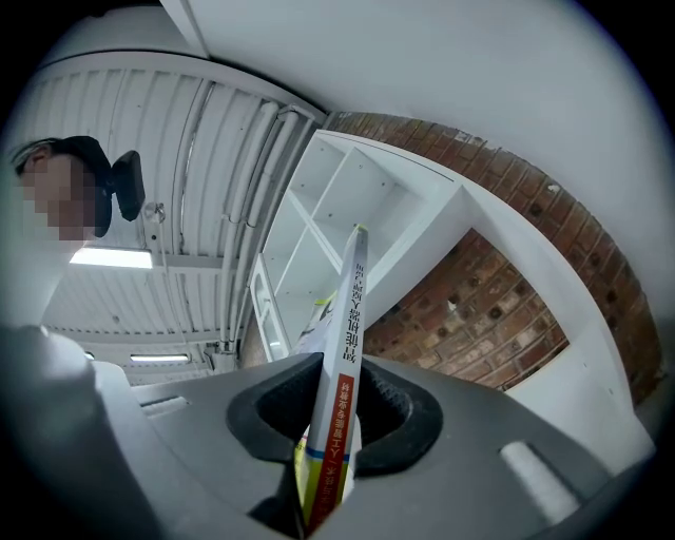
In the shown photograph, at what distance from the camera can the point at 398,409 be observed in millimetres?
56

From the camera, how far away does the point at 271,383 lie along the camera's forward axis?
0.194 feet

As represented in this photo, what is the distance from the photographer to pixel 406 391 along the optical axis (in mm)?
56

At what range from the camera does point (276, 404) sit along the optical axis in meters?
0.056

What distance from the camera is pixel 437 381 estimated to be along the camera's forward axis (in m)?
0.061

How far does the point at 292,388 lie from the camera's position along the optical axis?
6.7 centimetres

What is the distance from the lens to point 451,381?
59 mm
